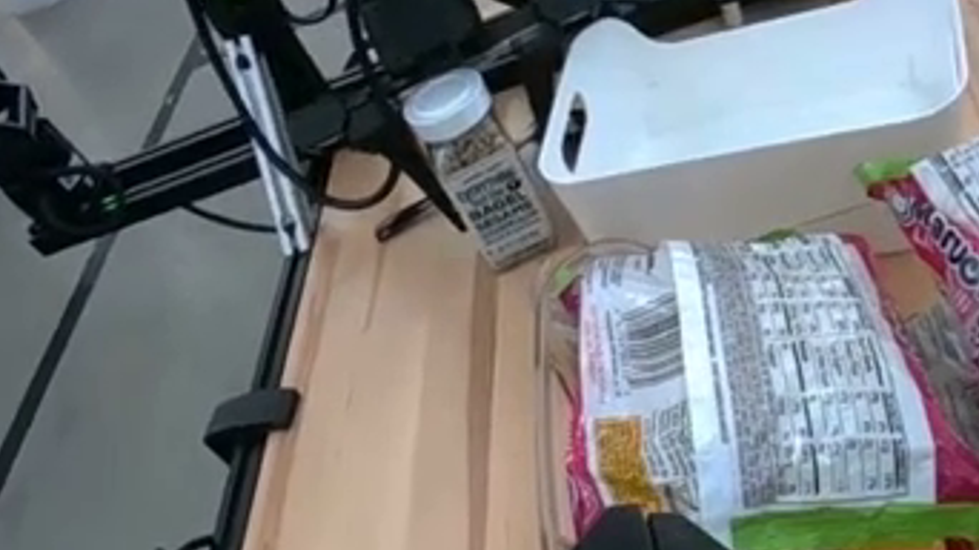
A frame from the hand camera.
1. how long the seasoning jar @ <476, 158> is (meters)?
0.110
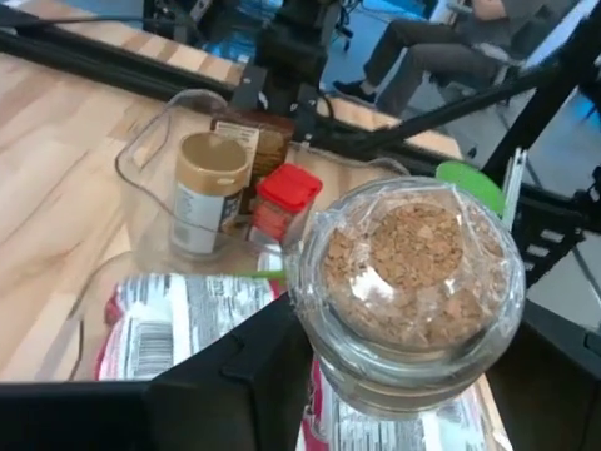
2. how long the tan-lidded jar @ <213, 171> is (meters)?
0.111
